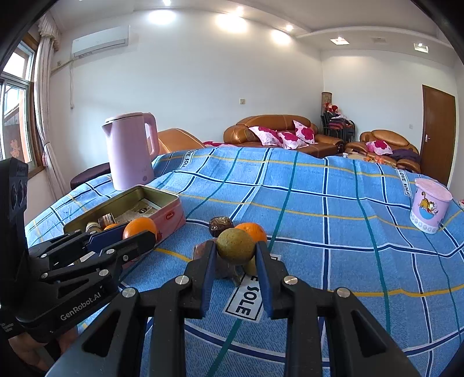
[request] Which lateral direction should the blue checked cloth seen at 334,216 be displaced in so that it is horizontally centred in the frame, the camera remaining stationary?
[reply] Left.
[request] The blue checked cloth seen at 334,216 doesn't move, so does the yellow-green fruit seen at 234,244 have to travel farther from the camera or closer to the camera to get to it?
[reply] Farther.
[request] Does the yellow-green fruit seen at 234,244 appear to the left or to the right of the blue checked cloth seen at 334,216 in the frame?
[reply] Left.
